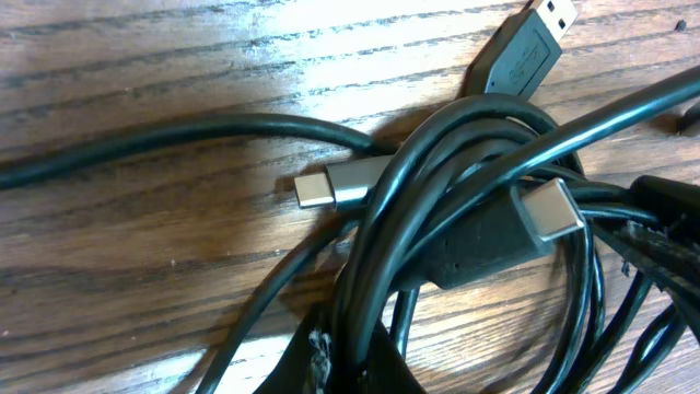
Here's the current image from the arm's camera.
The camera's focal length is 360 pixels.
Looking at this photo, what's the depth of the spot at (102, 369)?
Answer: Around 0.083 metres.
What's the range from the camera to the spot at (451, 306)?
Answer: Around 0.115 metres.
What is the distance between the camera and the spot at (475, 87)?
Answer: Around 0.094 metres.
